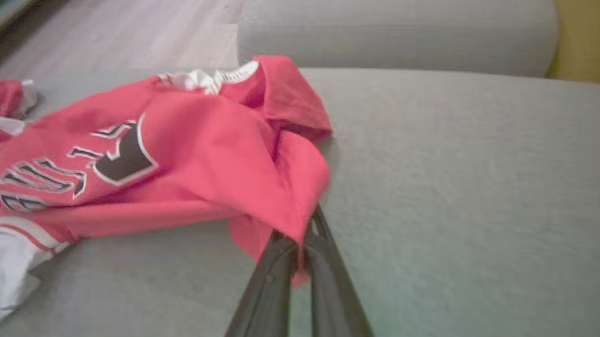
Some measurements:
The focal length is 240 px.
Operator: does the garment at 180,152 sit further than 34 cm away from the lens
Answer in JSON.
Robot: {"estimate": false}
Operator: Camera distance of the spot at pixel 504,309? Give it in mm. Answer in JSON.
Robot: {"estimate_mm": 144}
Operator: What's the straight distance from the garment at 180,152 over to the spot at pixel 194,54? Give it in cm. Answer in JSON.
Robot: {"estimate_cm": 105.3}
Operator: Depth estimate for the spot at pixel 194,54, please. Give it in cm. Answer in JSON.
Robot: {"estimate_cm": 104.4}
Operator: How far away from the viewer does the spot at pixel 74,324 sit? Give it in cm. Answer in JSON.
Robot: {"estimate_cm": 17.8}
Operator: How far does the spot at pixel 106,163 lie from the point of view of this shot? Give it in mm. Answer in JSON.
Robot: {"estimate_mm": 181}
